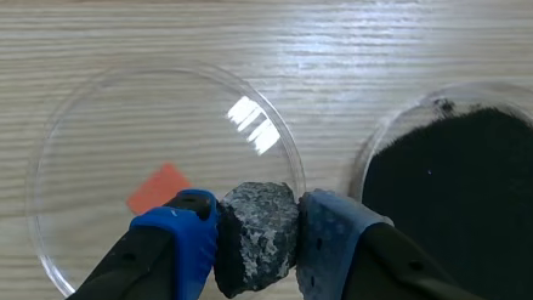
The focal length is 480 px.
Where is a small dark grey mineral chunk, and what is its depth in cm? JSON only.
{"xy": [260, 211], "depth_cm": 13.8}
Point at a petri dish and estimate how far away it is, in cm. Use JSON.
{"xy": [148, 114], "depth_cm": 17.4}
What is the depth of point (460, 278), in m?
0.167
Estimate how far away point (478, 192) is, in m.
0.171
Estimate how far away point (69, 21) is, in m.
0.175
